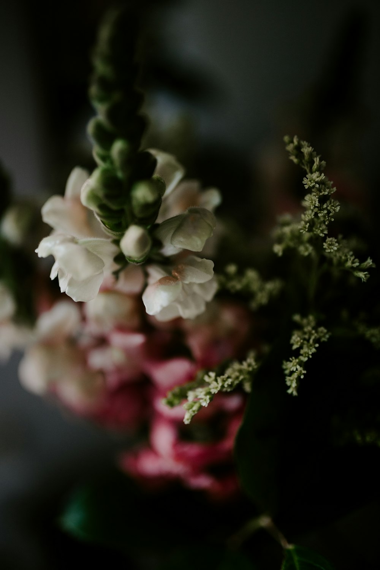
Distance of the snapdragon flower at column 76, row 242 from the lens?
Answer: approx. 210 millimeters
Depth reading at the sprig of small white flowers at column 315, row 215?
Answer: approx. 205 millimeters
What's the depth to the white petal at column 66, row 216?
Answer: approx. 221 millimeters
